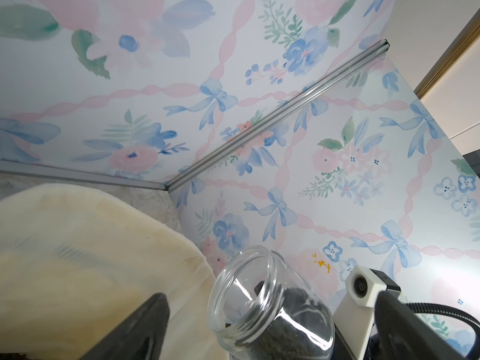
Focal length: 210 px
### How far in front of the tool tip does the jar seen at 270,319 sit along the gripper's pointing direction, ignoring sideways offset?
Around 0.034 meters forward.

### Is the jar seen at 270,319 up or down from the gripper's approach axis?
It's down.

